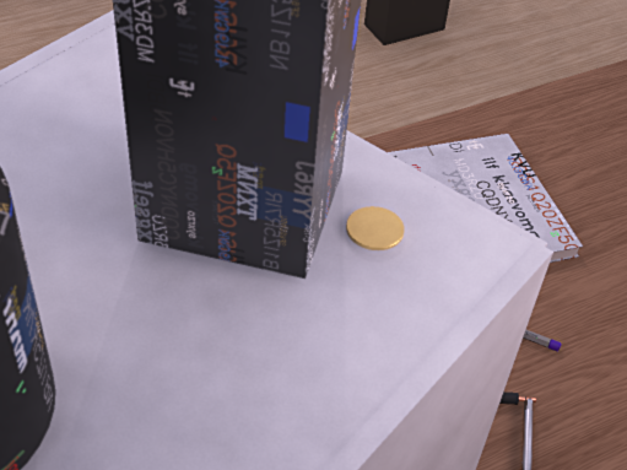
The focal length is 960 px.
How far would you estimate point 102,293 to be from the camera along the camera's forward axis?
38.5 centimetres

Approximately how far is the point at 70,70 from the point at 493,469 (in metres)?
0.408

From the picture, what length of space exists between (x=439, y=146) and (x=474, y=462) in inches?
17.05

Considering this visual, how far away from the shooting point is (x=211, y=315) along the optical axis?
1.247 feet

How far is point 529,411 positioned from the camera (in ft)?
2.303

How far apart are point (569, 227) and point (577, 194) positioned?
2.51 inches

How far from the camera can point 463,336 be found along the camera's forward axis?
0.380 meters

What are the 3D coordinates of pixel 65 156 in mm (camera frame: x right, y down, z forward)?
(-113, -36, 440)

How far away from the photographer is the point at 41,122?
455mm

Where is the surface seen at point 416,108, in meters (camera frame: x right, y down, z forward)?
(0.216, -0.265, 2.016)

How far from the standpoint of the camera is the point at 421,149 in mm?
903

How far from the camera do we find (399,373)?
36.6 centimetres

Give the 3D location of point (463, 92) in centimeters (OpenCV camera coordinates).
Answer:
(32.2, -30.6, 206.4)

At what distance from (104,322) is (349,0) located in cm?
15.4

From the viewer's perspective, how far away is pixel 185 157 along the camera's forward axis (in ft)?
1.193

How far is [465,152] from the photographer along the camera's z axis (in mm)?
903
